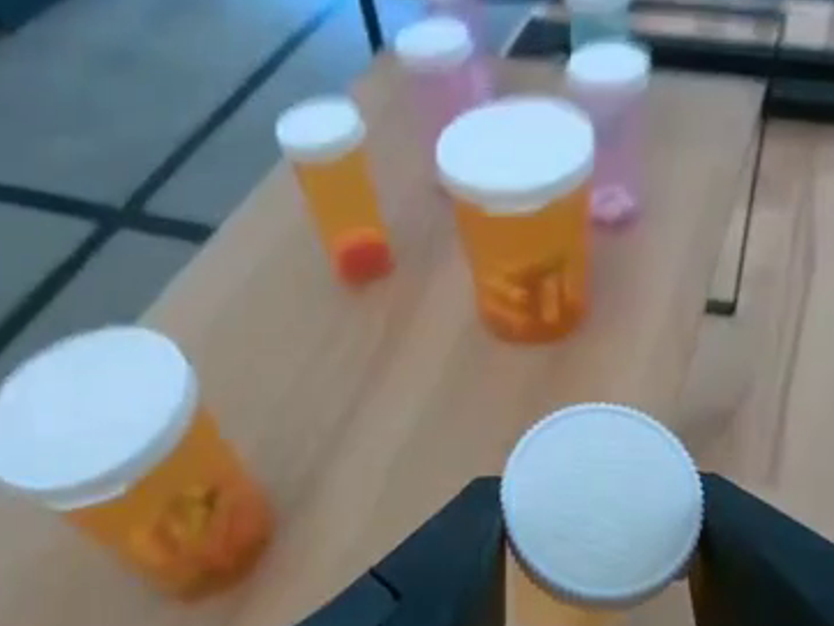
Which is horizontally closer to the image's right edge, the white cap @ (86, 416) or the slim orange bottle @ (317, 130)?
The slim orange bottle.
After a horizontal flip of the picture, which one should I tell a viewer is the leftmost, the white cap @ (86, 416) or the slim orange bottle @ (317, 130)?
The slim orange bottle.
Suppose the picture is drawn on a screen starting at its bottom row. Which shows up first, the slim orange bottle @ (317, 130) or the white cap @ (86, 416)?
The white cap.
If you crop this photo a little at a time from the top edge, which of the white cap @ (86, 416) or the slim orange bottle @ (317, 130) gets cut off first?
The slim orange bottle.
